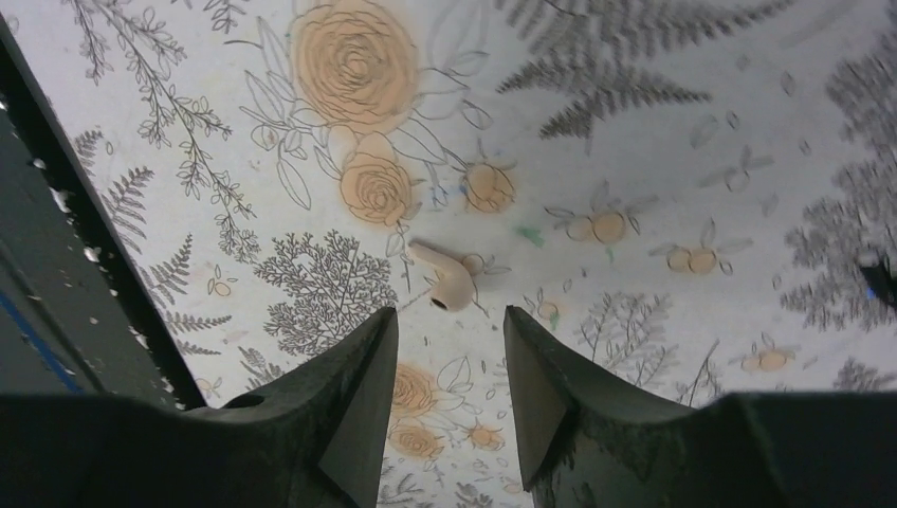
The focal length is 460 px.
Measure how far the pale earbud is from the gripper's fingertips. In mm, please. 24 millimetres
